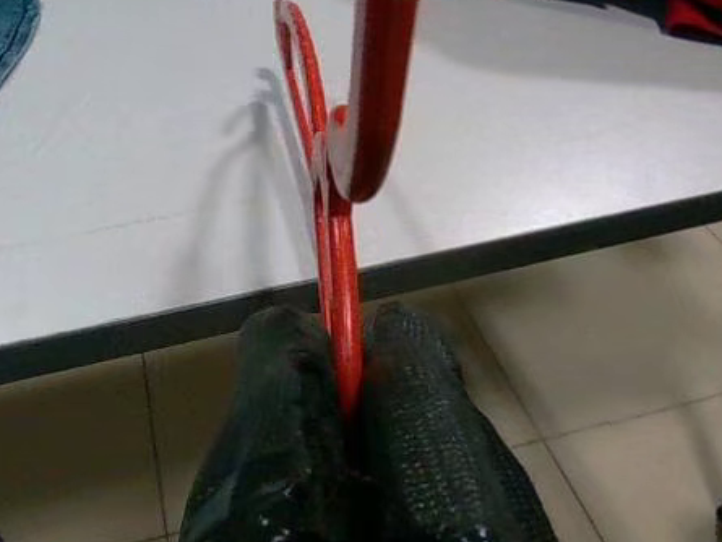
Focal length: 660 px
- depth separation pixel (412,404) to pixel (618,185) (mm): 178
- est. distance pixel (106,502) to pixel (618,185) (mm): 806
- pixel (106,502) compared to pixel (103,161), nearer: pixel (103,161)
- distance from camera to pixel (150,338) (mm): 192
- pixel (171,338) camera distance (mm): 195
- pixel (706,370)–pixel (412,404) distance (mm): 1091
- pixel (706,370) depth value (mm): 1015
